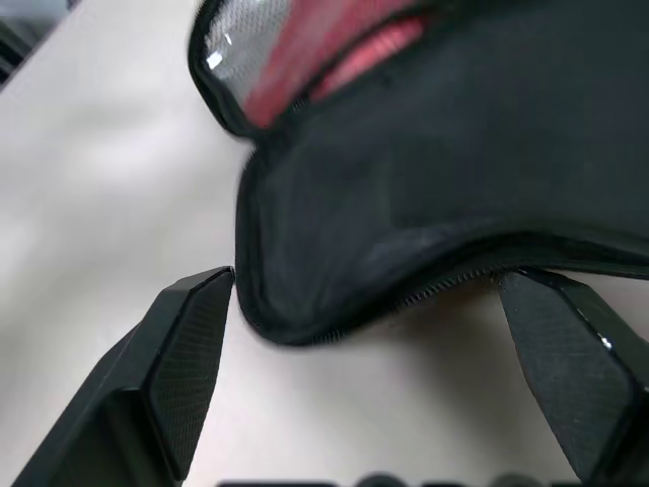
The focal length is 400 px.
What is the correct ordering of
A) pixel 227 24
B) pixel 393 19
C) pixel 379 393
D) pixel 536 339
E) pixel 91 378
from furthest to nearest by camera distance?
pixel 227 24 → pixel 393 19 → pixel 379 393 → pixel 536 339 → pixel 91 378

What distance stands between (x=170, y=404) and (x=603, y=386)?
0.073 metres

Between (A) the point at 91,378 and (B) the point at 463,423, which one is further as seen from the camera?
(B) the point at 463,423

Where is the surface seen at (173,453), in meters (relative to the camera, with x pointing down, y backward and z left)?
(0.036, -0.068, 0.025)

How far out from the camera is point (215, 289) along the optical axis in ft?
0.299

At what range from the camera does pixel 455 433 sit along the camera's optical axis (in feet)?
0.361

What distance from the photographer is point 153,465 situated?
66 mm

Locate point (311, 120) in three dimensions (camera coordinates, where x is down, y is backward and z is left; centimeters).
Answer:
(-5.6, -18.2, 0.3)

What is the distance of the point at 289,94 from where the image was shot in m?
0.200

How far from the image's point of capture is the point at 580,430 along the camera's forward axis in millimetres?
71

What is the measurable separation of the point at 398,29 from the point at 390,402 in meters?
0.152

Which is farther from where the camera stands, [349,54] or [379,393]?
[349,54]

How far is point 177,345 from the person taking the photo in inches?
2.75

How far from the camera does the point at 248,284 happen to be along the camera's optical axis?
0.510 ft

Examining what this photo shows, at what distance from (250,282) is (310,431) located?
2.30 inches

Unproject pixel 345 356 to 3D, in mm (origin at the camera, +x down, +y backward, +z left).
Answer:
(39, -137, -9)

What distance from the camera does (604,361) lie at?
6.6cm

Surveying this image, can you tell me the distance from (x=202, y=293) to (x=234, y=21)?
21.1 cm

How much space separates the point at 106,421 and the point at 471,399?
0.307ft

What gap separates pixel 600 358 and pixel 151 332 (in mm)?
77

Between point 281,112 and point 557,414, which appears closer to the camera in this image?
point 557,414

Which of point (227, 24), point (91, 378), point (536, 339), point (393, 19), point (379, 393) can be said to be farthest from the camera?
point (227, 24)

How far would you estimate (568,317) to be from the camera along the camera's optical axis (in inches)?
2.93
